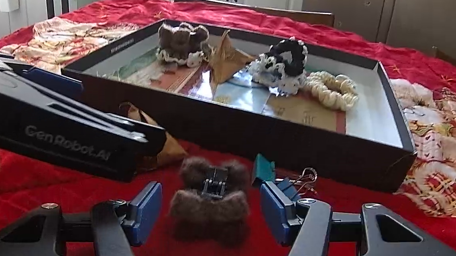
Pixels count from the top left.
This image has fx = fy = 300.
Seen through the front of a slide of this image, which side holds the shallow black-rimmed box near (373, 156), right or left?
1. right 2. left
Answer: 1.
If rows were numbered upward starting from the bottom edge, which of the brown furry hair clip near (210, 208) or the cream scrunchie near (335, 93) would be in a lower-numbered row?
1. the brown furry hair clip 2. the cream scrunchie
Answer: 1.
Does a rightward nudge carry the cream scrunchie near (335, 93) toward the centre or away from the centre of the image?
1. away from the centre 2. toward the centre
Answer: 1.
To centre the cream scrunchie near (335, 93) in the photo, should the camera be panned right or left?
1. right 2. left
Answer: 1.
Rejecting the object shown lower in the frame, which of the brown furry hair clip near (210, 208) or the cream scrunchie near (335, 93) would be chosen?
1. the cream scrunchie 2. the brown furry hair clip
Answer: 1.
